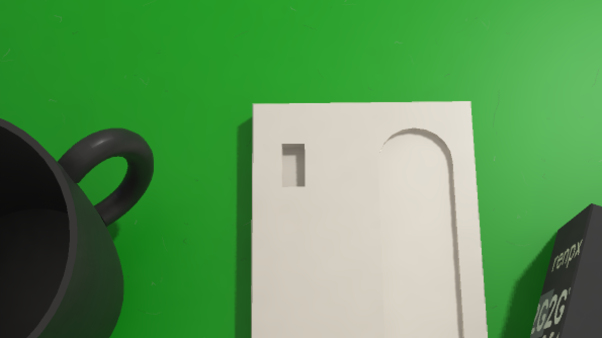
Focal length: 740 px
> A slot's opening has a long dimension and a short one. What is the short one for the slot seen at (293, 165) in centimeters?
Around 1.0 cm.
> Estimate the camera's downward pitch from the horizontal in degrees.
Around 71°.
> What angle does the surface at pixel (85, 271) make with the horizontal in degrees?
Around 89°.
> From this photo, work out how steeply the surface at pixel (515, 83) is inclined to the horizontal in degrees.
Around 0°.
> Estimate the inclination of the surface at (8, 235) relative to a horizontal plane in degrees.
Around 0°.
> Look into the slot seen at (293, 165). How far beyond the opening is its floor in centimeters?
Around 0.6 cm.
